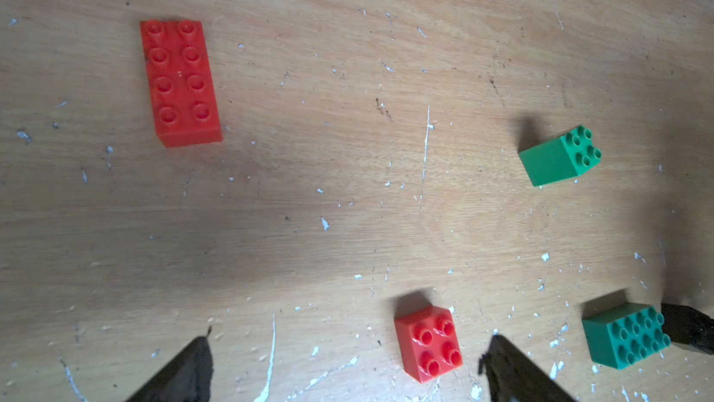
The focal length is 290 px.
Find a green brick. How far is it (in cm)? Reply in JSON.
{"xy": [624, 334], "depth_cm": 23.1}
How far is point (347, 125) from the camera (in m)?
0.21
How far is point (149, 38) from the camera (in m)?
0.16
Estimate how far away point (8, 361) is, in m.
0.13
